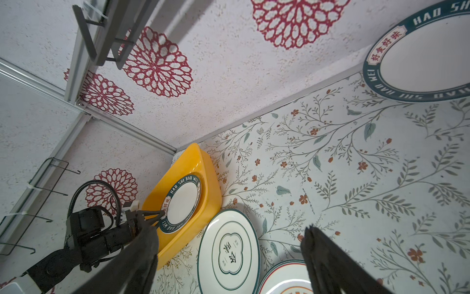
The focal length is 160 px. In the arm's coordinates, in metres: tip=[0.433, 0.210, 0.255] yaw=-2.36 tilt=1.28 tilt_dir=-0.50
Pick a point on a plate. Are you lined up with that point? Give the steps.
Plate: pixel (229, 247)
Where the gripper would land, going straight down: (349, 266)
Error right in the image ≈ -0.222 m
Error up in the image ≈ 0.047 m
Image right, in the arm's axes = (cos(yaw), sin(yaw)) = (cos(-2.36), sin(-2.36)) = (-0.710, -0.704)
Image up, in the arm's axes = (-sin(yaw), cos(yaw)) = (0.704, -0.710)
Move = error right × image right + error up × image up = -0.222 × (-0.710, -0.704) + 0.047 × (0.704, -0.710) = (0.191, 0.123) m
New position = tip + move = (0.433, 0.210) + (0.191, 0.123) = (0.624, 0.333) m
Length of the move = √(0.191² + 0.123²) = 0.227 m
Lined up (within 0.02 m)? 0.227 ≥ 0.02, so no
